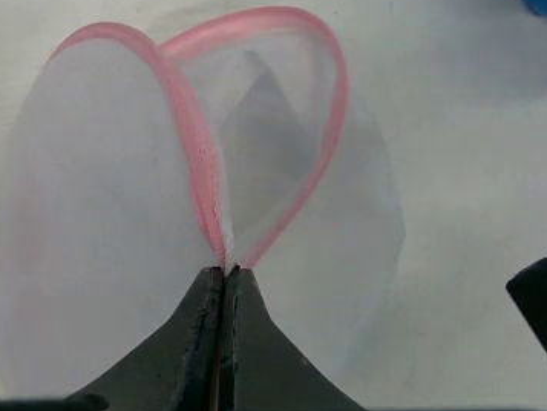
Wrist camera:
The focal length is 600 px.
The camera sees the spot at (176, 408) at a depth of 7.0 cm.
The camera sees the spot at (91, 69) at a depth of 27.9 cm.
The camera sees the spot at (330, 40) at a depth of 32.5 cm.
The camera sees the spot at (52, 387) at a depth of 28.3 cm.
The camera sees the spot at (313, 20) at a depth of 32.2 cm.
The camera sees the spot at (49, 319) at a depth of 27.7 cm.
